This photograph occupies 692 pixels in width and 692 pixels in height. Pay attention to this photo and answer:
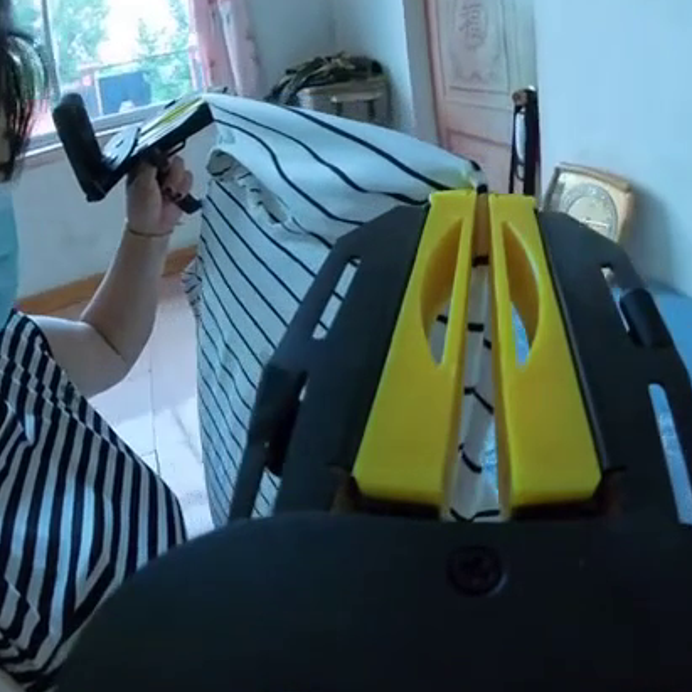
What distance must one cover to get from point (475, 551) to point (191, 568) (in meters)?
0.04

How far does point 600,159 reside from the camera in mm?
1387

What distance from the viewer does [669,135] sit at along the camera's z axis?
1089 millimetres

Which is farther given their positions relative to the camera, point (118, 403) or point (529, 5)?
point (118, 403)

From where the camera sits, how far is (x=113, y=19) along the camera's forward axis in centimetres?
272.9

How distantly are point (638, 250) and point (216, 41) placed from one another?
9.757ft

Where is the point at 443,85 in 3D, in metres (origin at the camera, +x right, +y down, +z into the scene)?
(0.495, -1.411, 2.263)

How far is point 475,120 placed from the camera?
2.12 m

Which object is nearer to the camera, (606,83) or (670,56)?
(670,56)

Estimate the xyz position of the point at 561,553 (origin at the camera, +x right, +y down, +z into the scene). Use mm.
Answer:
(24, 26, 51)

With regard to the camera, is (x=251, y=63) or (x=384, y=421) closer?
(x=384, y=421)

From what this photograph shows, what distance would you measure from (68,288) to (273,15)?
2551mm

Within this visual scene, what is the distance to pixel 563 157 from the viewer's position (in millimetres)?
1555

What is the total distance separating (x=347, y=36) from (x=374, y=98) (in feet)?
2.52

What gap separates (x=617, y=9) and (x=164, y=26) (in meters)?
3.14

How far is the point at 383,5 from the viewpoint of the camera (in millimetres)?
2326

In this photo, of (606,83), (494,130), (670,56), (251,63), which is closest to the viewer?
(670,56)

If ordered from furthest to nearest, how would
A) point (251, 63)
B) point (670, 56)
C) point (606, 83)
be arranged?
point (251, 63) → point (606, 83) → point (670, 56)

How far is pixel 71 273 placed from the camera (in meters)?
3.38

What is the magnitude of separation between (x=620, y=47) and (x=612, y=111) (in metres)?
0.22

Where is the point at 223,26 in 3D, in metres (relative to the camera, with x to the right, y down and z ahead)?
(-0.977, -2.092, 2.754)

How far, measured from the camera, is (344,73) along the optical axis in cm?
254.9

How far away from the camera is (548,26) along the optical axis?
132.2cm
